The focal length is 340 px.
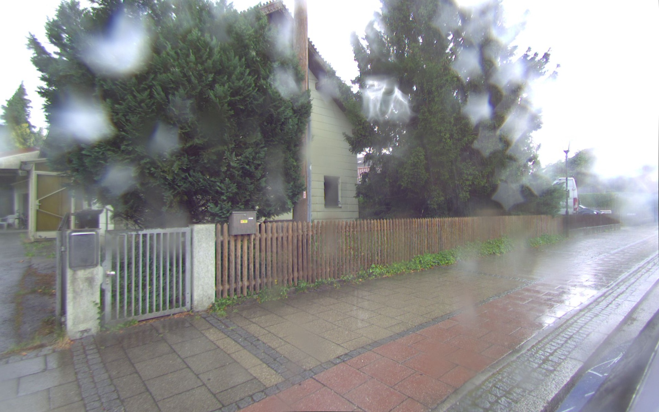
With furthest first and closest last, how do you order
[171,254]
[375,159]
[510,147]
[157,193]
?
[375,159], [510,147], [171,254], [157,193]

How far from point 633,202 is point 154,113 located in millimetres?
33738

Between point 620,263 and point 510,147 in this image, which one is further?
point 510,147

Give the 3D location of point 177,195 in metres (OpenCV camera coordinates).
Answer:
(-1.99, -0.09, 4.60)

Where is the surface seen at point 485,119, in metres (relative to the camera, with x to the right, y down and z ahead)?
(4.58, -2.27, 9.74)

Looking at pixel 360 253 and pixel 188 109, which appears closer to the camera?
pixel 188 109

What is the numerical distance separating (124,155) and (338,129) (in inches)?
381

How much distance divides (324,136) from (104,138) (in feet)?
29.7

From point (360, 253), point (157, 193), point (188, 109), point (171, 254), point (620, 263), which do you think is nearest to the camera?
point (188, 109)

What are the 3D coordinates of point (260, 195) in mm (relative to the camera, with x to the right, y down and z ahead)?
(-1003, -98, 5274)

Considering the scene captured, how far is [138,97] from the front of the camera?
3.94 metres

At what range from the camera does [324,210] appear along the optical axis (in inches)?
492

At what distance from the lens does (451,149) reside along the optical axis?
8.95 metres

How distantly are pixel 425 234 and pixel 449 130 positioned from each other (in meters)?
2.92

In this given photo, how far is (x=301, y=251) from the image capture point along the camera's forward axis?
5789mm

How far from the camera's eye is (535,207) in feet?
42.5

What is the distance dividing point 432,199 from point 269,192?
18.2 ft

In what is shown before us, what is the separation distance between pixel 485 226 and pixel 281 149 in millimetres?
7000

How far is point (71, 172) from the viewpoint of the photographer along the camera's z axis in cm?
529

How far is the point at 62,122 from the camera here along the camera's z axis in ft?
14.2

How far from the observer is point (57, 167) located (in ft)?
17.3

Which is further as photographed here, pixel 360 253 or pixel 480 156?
pixel 480 156

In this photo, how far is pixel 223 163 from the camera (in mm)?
4576
